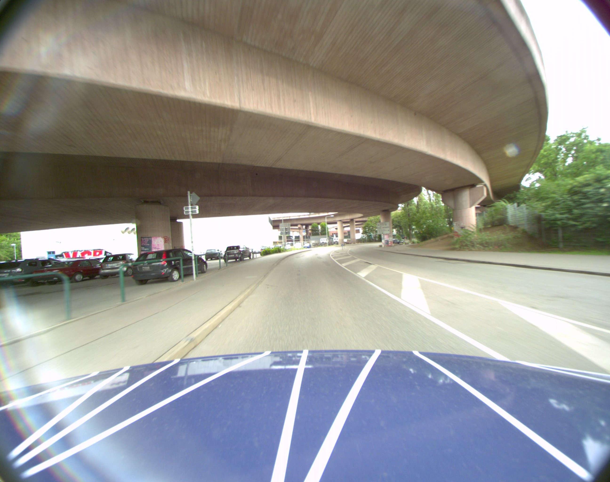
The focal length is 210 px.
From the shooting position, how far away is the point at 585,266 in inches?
354

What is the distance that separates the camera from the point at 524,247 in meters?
16.1

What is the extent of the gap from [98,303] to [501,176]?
4279 centimetres

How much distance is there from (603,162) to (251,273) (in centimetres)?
5466

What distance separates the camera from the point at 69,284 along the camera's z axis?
44.2 feet

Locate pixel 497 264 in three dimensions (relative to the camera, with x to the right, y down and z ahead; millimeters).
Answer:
(10133, 1095, 11363)

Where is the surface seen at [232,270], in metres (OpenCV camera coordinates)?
(-4.38, 1.62, 12.80)

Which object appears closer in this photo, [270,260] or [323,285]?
[323,285]

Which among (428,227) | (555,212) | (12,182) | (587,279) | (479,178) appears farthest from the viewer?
(428,227)

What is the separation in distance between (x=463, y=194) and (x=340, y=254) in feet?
47.6

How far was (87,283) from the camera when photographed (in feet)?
42.5

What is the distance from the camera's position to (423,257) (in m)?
17.8

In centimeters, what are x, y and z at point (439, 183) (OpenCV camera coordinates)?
(1193, -534, 1920)

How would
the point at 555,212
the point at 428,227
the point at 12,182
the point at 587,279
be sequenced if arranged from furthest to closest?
the point at 428,227, the point at 555,212, the point at 12,182, the point at 587,279

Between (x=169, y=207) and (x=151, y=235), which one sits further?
(x=169, y=207)

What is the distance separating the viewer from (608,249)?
1166 cm

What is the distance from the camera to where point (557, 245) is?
13633 mm

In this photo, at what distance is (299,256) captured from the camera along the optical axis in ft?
80.8

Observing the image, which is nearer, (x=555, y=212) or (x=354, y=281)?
(x=354, y=281)

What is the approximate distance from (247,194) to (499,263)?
16905 millimetres

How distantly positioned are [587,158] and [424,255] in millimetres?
37077

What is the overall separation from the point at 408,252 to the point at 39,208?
29603mm

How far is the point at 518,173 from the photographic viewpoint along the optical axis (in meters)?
29.5
